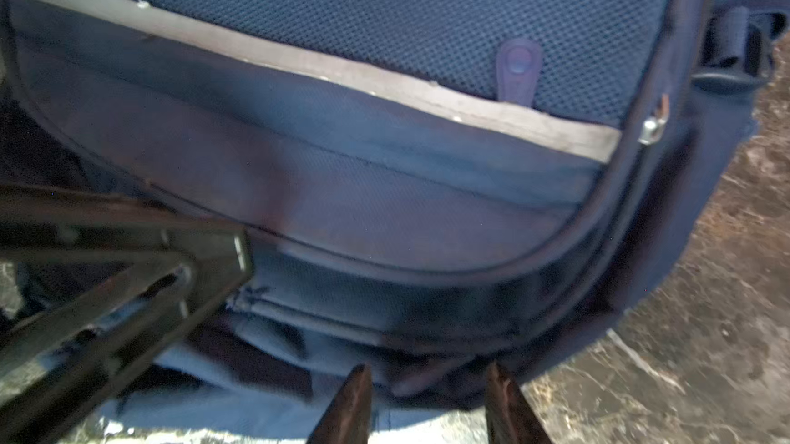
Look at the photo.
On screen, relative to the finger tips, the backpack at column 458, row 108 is higher.
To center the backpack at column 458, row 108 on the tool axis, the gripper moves 1 centimetre to the right and 7 centimetres up.
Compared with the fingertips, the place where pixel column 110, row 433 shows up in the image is lower.
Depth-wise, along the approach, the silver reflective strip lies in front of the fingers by 3 centimetres.
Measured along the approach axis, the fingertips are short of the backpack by 3 centimetres.
